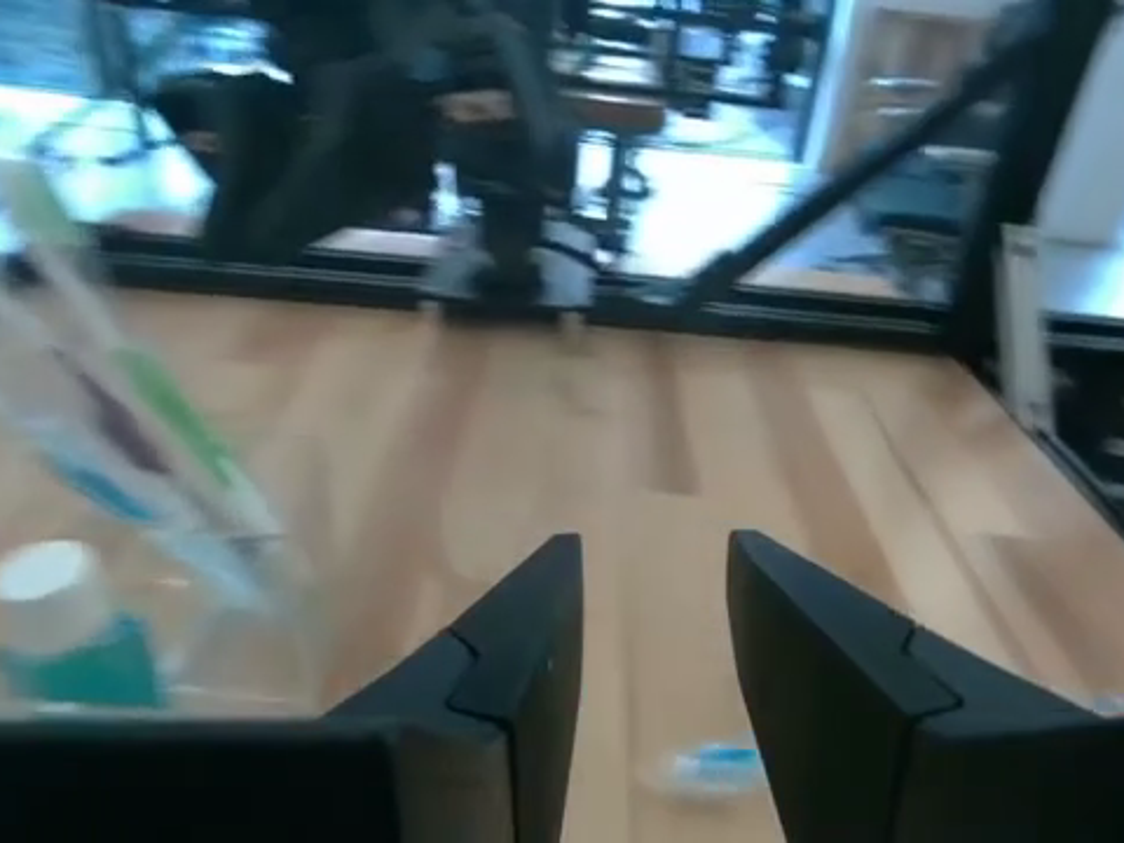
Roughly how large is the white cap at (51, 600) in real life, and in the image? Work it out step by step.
Physical size ≈ 2.8 cm
Opposite edges: (29, 547), (72, 648)
Apparent size = √((72 − 29)² + (648 − 547)²) = 110 px
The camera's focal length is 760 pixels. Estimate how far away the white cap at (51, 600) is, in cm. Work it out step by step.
Distance from the camera = focal length × physical size / apparent size = 760 × 2.8 / 110 = 19.3 cm
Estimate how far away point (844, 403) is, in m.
0.52
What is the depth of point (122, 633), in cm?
20.5
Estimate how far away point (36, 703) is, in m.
0.20
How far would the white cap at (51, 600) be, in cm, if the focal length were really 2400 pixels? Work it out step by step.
Distance from the camera = focal length × physical size / apparent size = 2400 × 2.8 / 110 = 61.1 cm
